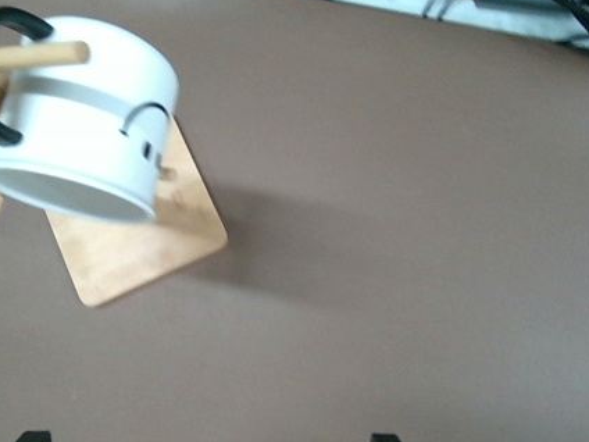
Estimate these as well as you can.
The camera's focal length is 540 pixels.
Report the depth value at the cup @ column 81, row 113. It's roughly 25.1 cm from the lens.
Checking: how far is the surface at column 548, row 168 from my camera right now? About 54.7 cm from the camera.
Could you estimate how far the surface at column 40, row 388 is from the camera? It's 50.4 cm away.
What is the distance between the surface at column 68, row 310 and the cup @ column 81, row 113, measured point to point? Straight line: 32.8 cm.
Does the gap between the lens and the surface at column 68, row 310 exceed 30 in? No
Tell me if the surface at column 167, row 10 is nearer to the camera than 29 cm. No
